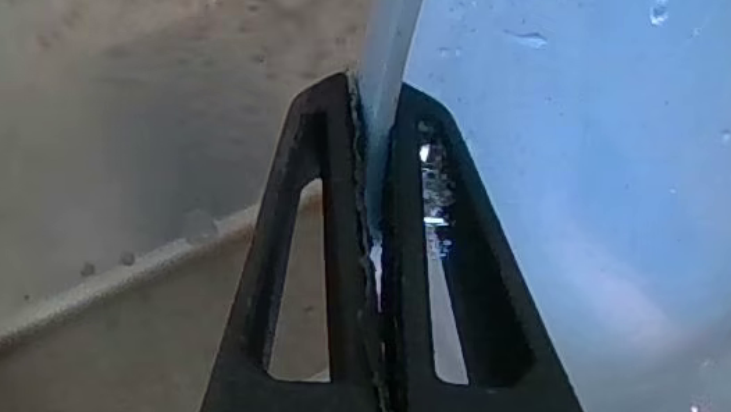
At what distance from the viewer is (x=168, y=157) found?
48.2cm

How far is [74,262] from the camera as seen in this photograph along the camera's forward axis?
46.5cm

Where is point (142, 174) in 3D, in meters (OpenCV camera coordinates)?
(-0.120, -0.017, 0.477)

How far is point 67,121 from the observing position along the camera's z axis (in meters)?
0.46

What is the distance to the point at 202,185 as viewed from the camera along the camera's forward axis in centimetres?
49.0

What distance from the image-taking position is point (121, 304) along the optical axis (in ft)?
1.51

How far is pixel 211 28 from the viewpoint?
48.8 centimetres

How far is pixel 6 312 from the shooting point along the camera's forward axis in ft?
1.49

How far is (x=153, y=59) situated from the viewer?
0.48 metres

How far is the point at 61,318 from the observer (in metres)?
0.46
